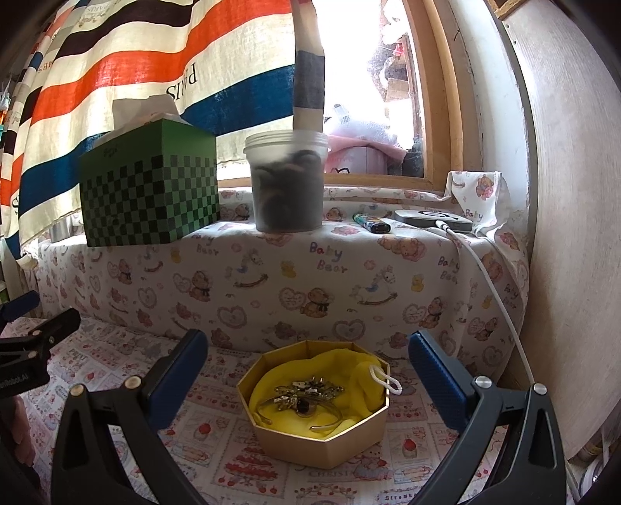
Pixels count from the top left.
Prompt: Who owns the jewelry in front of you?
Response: I can't tell from the photo who owns it.

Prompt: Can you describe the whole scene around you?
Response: I'm facing a window ledge draped in cartoon-print fabric, with a striped curtain hanging on the left. A green checkered tissue box, a lidded plastic tub and a small device with a white cable sit on the ledge. Below it, an open box with yellow fabric and metal jewelry rests on another printed cloth between dark gripper jaws.

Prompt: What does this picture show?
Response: It shows my grippers on either side of an open box holding a yellow pouch and metal jewelry, on a surface covered with printed cloth near a window.

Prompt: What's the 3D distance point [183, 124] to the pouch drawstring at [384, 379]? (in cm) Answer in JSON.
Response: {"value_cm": 31.7}

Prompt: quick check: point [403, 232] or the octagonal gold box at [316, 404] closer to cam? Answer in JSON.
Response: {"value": "octagonal gold box at [316, 404]"}

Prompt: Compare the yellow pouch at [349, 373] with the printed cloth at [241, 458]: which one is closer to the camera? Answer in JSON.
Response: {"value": "printed cloth"}

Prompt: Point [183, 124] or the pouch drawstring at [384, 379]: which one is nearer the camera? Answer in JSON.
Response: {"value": "pouch drawstring at [384, 379]"}

